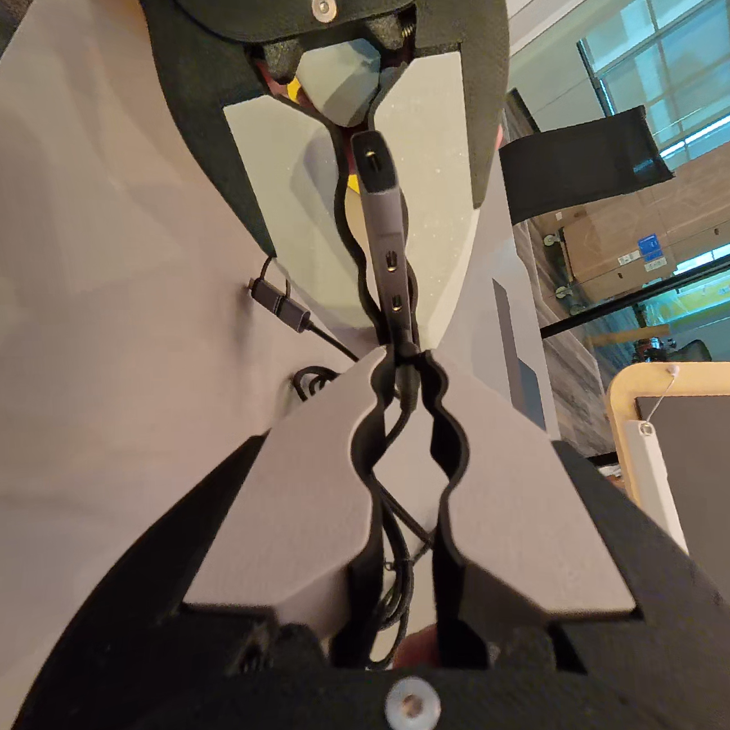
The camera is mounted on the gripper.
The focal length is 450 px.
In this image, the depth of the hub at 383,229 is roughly 12.0 centimetres.
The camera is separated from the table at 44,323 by 23.1 centimetres.
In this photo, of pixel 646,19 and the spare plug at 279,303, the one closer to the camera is the spare plug at 279,303.
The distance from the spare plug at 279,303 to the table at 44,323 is 13.3 centimetres.
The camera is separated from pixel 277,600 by 6.3 centimetres.
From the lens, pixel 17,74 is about 26.8 centimetres away.
